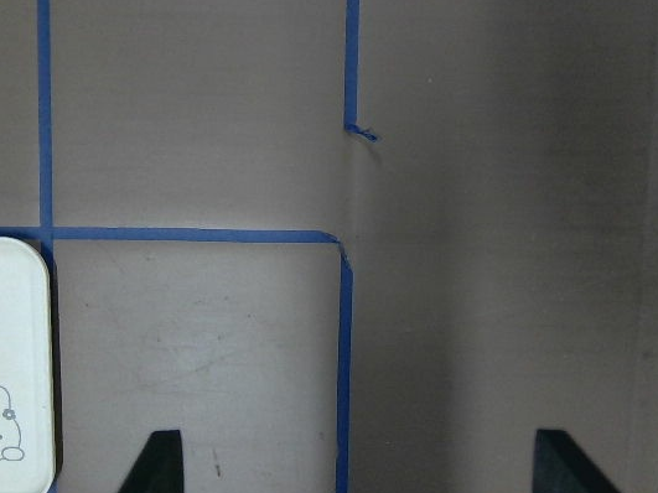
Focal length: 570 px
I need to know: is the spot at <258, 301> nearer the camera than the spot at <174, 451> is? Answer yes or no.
No
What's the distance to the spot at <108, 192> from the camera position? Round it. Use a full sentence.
The distance between the lens and the spot at <108, 192> is 45 cm.
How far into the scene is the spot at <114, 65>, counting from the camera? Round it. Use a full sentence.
The camera sees the spot at <114, 65> at a depth of 44 cm.
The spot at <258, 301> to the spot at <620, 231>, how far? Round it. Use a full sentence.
From the spot at <258, 301> to the spot at <620, 231> it is 29 cm.
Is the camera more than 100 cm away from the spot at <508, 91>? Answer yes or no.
No
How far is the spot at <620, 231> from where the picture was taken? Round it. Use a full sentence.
Measured from the camera, the spot at <620, 231> is 46 cm away.
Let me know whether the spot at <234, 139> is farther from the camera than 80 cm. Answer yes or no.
No
